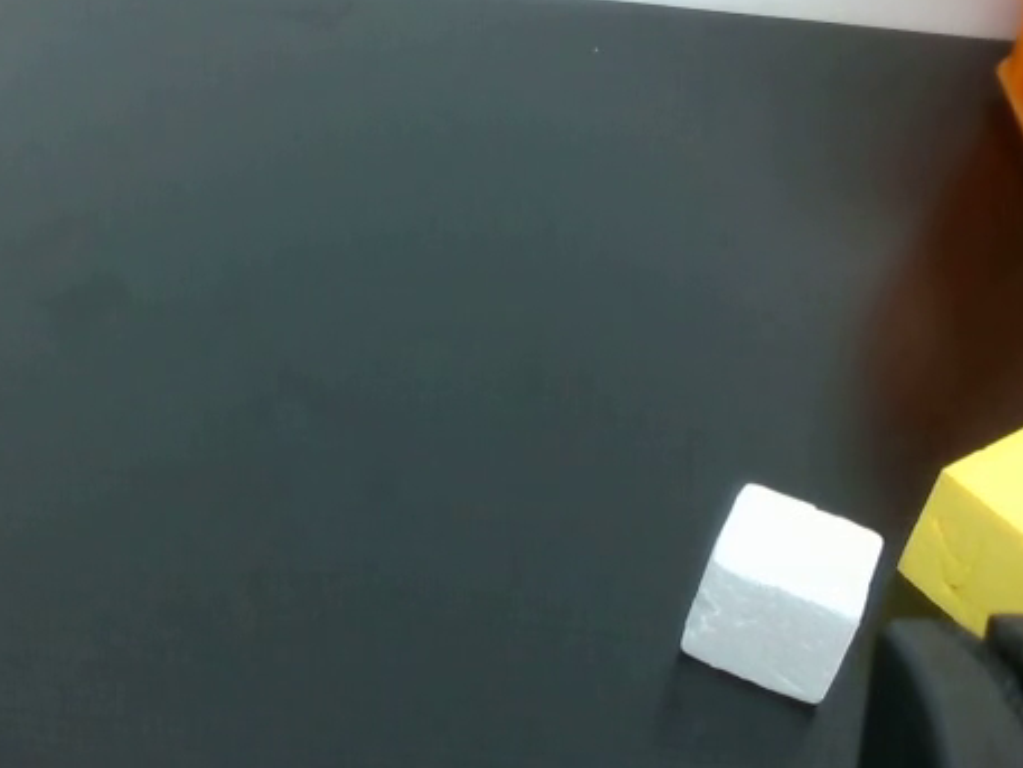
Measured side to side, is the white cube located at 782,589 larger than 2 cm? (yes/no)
Yes.
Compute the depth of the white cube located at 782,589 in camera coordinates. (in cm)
It's roughly 31.9 cm from the lens.
